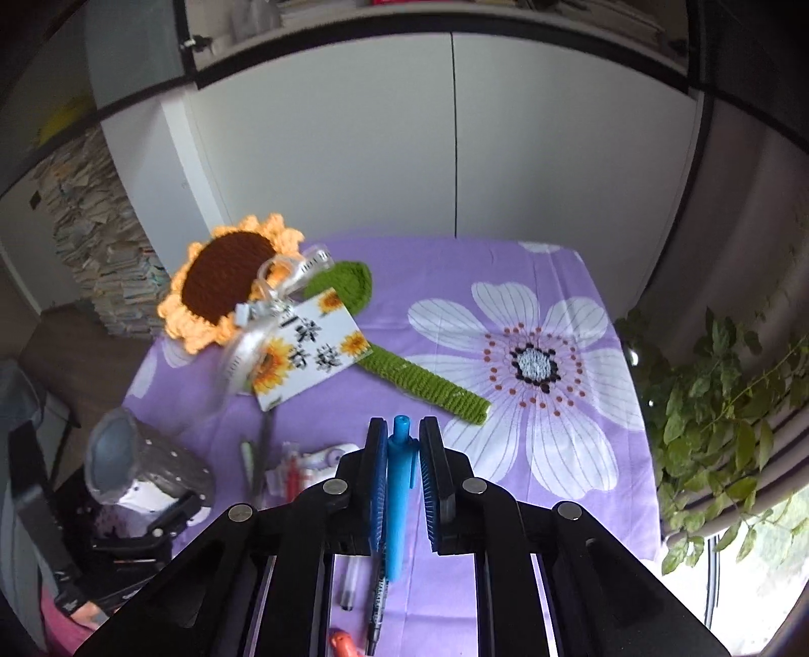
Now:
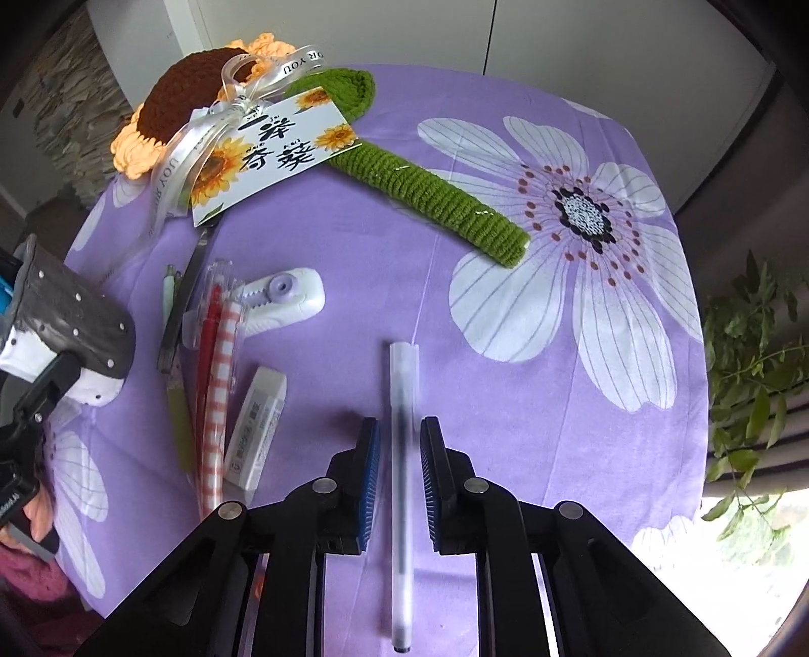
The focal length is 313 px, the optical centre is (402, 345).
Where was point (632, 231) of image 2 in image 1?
[576, 363]
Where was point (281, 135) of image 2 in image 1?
[313, 339]
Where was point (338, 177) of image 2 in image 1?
[358, 370]
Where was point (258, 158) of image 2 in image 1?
[300, 359]
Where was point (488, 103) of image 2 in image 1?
[459, 273]
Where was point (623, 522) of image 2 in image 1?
hidden
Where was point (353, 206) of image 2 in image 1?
[371, 393]
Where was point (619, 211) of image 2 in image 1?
[565, 350]
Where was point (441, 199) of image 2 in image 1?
[429, 388]
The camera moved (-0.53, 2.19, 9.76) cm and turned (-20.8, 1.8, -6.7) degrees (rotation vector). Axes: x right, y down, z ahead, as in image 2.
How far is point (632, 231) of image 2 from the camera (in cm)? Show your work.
Match in image 1: (576, 363)
Lens distortion: too large to triangulate
Estimated depth ~ 17.3 cm
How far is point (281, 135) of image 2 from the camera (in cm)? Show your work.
Match in image 1: (313, 339)
Lens distortion: too large to triangulate
Estimated depth ~ 15.6 cm
